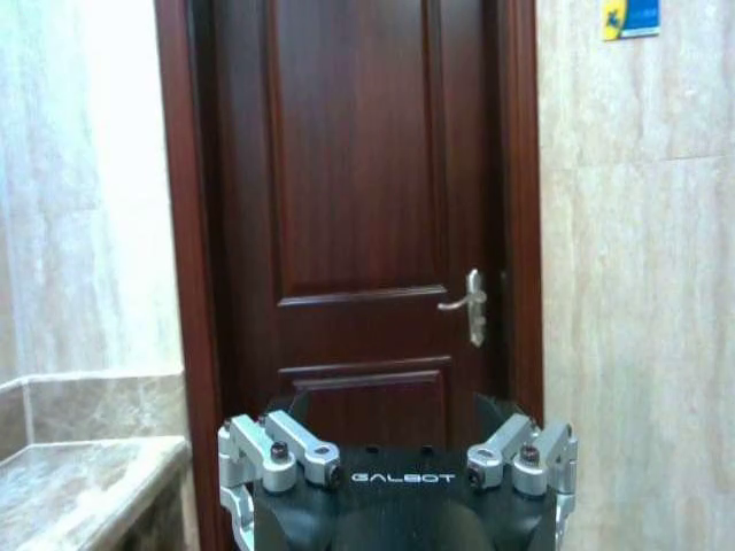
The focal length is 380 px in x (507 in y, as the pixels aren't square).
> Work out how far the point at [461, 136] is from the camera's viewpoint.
93.2 centimetres
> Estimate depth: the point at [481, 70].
92.0 centimetres
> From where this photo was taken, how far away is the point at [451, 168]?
93.6 centimetres
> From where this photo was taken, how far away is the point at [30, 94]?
84.3 centimetres
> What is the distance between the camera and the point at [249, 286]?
94.4 centimetres
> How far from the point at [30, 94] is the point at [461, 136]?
100.1 centimetres
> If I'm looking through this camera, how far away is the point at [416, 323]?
94.8 centimetres
